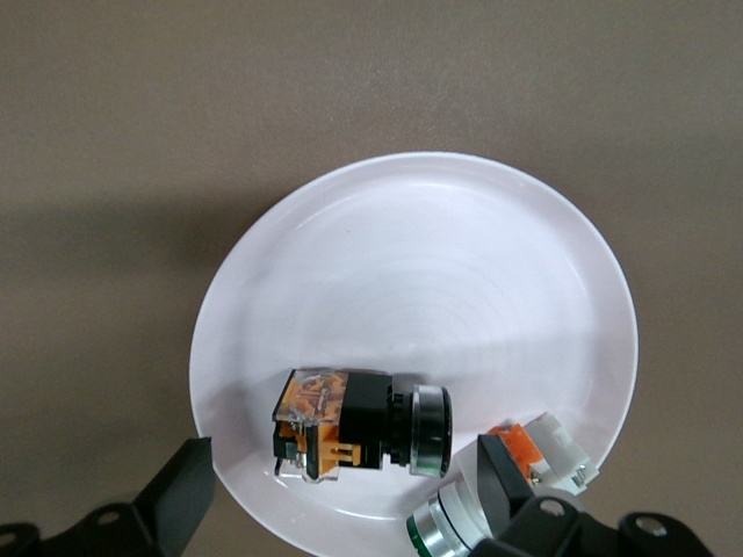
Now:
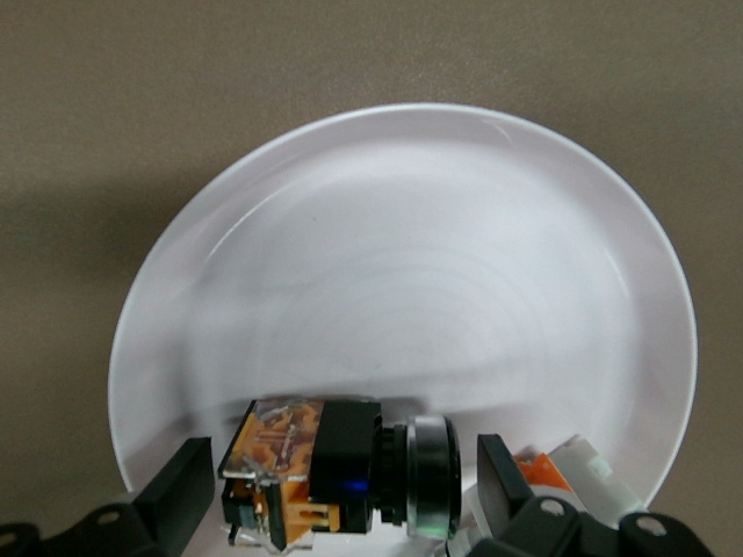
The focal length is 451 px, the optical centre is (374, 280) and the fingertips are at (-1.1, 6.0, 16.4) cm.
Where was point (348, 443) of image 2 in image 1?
[368, 401]
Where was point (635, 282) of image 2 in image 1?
[594, 291]
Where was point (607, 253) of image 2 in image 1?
[573, 269]
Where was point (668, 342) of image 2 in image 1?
[617, 339]
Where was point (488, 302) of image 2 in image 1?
[478, 301]
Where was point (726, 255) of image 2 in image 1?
[668, 275]
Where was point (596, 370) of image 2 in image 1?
[562, 359]
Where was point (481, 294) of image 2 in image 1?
[473, 294]
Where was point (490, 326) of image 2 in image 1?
[479, 320]
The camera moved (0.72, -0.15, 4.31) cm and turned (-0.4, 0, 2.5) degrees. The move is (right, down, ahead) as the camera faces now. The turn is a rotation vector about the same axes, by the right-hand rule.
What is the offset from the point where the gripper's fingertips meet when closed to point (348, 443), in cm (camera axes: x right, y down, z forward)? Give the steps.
In image 1: (368, 401)
Lens distortion: small
Without the rotation = (368, 401) rotated by (0.4, 0, -2.5) degrees = (373, 398)
Disparity in y = 398 − 443 = -45 px
Pixels from centre = 398 − 280 = 118 px
Depth = (focal length × move down − pixels from centre × move ahead) / disparity = (451 × (-0.15) − 118 × 4.31) / (-45) = (-67.65 − 508.58) / (-45) = -576.23 / (-45) = 12.8 cm
Right of the camera = (x − centre x) × depth / focal length = (348 − 374) × 12.8 / 451 = -0.7 cm
Down from the camera = (y − centre y) × depth / focal length = (443 − 280) × 12.8 / 451 = 4.6 cm
Offset = (right, down, depth) − fingertips = (-0.7, 4.6, 12.8) − (-1.1, 6.0, 16.4) = (0.4, -1.4, -3.6) cm
Between the fingers? maybe
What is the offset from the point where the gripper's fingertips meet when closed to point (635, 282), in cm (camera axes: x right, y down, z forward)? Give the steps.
In image 1: (594, 291)
Lens distortion: small
Without the rotation = (594, 291) rotated by (0.4, 0, -2.5) degrees = (594, 278)
Disparity in x = 594 − 635 = -41 px
Pixels from centre = 594 − 374 = 220 px
Depth = (focal length × move right − pixels from centre × move ahead) / disparity = (451 × 0.72 − 220 × 4.31) / (-41) = (324.72 − 948.2) / (-41) = -623.48 / (-41) = 15.2 cm
Right of the camera = (x − centre x) × depth / focal length = (635 − 374) × 15.2 / 451 = 8.8 cm
Down from the camera = (y − centre y) × depth / focal length = (282 − 280) × 15.2 / 451 = 0.1 cm
Offset = (right, down, depth) − fingertips = (8.8, 0.1, 15.2) − (-1.1, 6.0, 16.4) = (9.9, -5.9, -1.2) cm
Between the fingers? no
